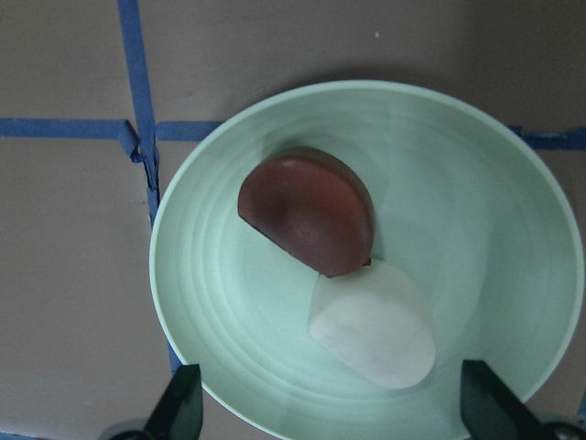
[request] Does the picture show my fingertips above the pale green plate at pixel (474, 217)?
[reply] no
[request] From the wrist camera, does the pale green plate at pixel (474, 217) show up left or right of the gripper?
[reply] right
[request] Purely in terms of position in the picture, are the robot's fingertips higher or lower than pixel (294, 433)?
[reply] higher
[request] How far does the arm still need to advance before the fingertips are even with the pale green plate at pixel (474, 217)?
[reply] 0.045 metres
